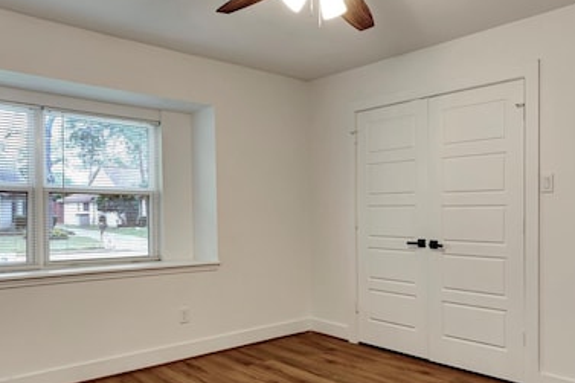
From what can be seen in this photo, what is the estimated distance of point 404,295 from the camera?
409cm

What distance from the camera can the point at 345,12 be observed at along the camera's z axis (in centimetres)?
236

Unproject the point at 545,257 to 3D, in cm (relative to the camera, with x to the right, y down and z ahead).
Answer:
(169, 43, 313)

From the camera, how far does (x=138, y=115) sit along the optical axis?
439cm

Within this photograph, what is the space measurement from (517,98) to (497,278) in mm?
1266

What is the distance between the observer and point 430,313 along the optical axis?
3.87 meters

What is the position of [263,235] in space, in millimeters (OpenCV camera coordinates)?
(-213, 409, 4698)

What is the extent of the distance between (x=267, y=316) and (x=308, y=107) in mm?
2091

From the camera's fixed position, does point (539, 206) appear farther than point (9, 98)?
No

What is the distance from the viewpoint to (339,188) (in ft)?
15.4

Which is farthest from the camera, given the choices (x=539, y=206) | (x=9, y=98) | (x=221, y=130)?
(x=221, y=130)

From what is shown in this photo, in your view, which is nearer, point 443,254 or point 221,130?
point 443,254

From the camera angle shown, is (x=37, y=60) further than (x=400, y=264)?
No

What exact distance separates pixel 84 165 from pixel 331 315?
2.57m

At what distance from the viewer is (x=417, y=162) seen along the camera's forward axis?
3958mm

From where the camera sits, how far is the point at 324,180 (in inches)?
191

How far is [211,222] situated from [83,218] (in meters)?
1.02

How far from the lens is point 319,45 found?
3.86m

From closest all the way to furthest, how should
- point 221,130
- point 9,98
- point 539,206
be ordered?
point 539,206 → point 9,98 → point 221,130

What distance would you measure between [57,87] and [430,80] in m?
2.82

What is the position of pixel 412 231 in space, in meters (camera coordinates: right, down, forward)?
(1.04, 0.32, 4.01)

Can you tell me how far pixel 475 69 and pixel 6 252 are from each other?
3670 millimetres

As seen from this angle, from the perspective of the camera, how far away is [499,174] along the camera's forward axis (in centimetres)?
338
